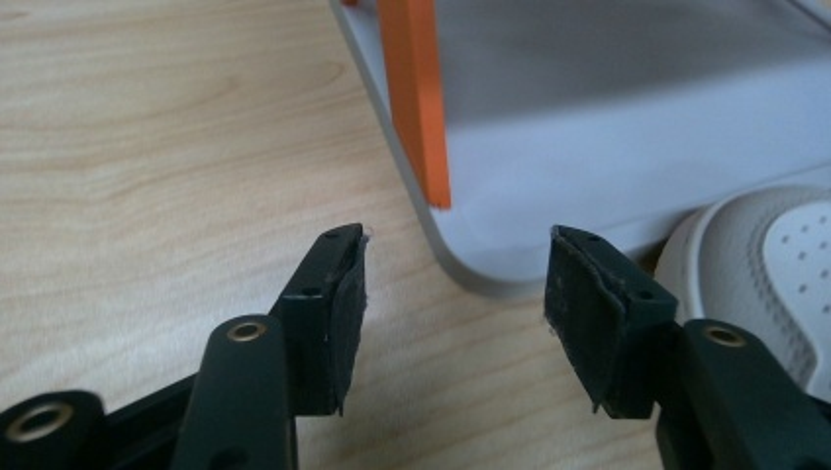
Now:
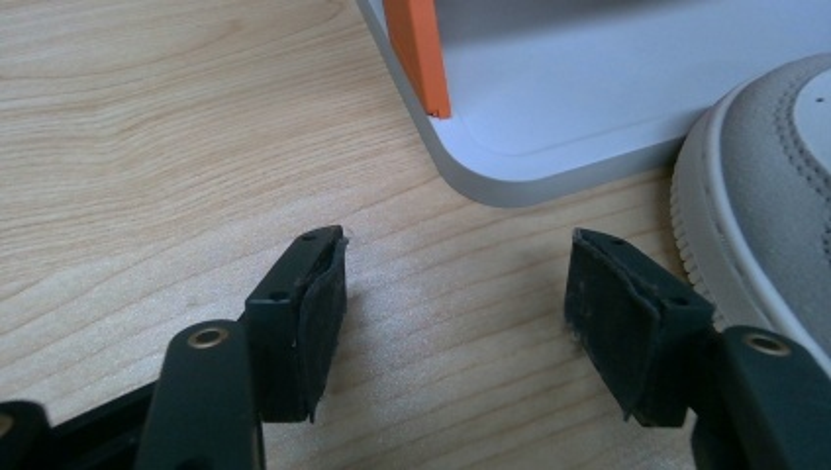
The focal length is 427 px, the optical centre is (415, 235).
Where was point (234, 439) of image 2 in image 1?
on the gripper
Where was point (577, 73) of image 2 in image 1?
[568, 163]
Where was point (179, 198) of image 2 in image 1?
[174, 275]
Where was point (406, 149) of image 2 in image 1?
[404, 232]
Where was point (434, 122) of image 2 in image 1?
[434, 213]
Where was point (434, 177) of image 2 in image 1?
[430, 263]
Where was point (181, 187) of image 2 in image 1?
[176, 262]
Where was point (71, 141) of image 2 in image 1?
[59, 204]
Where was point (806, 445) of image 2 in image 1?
on the gripper
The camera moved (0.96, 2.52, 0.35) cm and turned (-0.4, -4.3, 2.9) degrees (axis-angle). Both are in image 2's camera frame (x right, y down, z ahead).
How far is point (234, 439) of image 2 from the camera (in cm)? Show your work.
In image 1: it moves with the camera, so can't triangulate
Estimated depth ~ 4.8 cm
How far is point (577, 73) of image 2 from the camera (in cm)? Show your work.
In image 1: (568, 163)
Lens distortion: small
Corrected for the turn = (568, 163) rotated by (0.4, 4.3, -2.9) degrees = (601, 149)
Disparity in y = 149 - 73 = 76 px
Pixels from centre = 149 - 235 = -86 px
Depth = (focal length * move down - pixels from centre * move ahead) / disparity = (427 * 2.52 - (-86) * 0.35) / 76 = (1076.04 - (-30.1)) / 76 = 1106.14 / 76 = 14.6 cm
